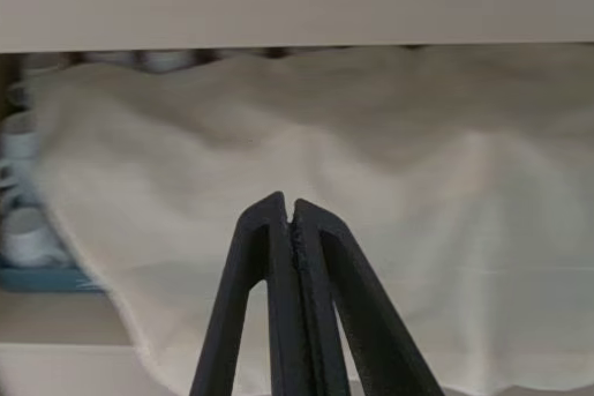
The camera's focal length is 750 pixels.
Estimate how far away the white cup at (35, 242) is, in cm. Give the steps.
Physical span ≈ 7.1 cm
Edge pixels: (35, 209), (35, 267)
Apparent span = 267 − 209 = 58 px
Depth = focal length × physical span / apparent span = 750 × 7.1 / 58 = 91.8 cm
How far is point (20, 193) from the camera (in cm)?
93.8
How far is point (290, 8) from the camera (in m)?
0.565
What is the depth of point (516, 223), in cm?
79.4
